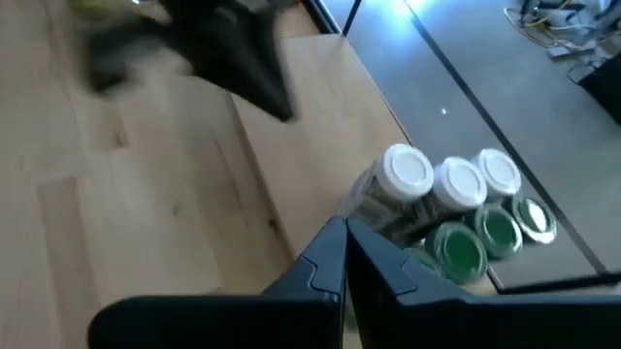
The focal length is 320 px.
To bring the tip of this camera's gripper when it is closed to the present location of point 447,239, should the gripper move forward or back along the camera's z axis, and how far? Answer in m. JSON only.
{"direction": "forward", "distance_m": 0.118}

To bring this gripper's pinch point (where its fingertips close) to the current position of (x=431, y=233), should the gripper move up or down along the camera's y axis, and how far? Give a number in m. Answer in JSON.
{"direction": "down", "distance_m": 0.024}

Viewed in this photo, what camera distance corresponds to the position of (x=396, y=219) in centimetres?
26.4

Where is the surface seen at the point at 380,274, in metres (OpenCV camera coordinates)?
(0.014, 0.021, 0.066)

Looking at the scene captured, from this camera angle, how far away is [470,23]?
2344mm

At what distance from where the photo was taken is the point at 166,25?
0.615 feet

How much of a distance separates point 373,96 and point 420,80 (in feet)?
5.256

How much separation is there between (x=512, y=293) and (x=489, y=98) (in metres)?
1.984

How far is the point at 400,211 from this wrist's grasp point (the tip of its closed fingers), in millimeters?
154

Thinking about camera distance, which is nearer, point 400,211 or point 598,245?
point 400,211

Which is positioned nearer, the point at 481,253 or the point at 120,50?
the point at 120,50

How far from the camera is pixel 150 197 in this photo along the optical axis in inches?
12.90

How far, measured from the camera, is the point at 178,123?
0.375m

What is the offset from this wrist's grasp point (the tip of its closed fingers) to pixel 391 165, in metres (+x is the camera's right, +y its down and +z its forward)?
(0.046, -0.027, 0.129)

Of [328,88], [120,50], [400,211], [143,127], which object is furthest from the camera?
[328,88]

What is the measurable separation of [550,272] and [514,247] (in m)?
1.642

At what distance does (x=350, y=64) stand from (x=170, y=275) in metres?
0.347

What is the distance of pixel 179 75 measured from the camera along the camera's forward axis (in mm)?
406

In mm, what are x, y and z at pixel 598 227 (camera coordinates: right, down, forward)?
(1580, 286, 1749)

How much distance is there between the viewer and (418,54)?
6.498 ft

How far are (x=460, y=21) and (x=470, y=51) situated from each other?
321mm

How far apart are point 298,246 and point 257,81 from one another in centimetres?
16.3

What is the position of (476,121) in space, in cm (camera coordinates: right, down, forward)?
(94.7, -32.3, 184.5)

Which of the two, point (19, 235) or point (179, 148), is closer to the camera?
point (19, 235)

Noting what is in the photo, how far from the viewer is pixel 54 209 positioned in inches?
11.69

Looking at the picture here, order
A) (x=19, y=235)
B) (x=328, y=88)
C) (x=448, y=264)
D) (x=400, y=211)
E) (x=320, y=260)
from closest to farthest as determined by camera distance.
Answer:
(x=320, y=260) < (x=448, y=264) < (x=400, y=211) < (x=19, y=235) < (x=328, y=88)

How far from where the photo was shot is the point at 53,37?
379mm
